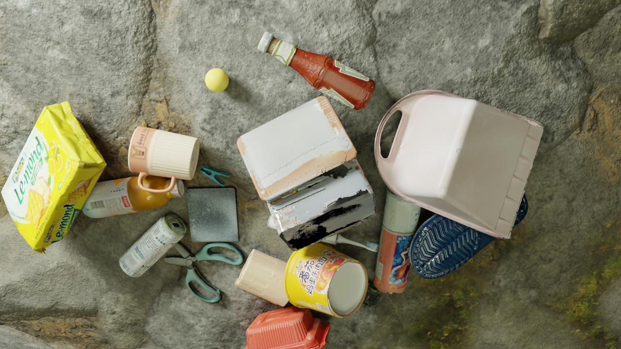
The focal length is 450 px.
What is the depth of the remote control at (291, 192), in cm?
85.4
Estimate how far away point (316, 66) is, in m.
0.722
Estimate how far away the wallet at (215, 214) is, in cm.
88.6
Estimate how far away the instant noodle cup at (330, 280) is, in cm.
84.7
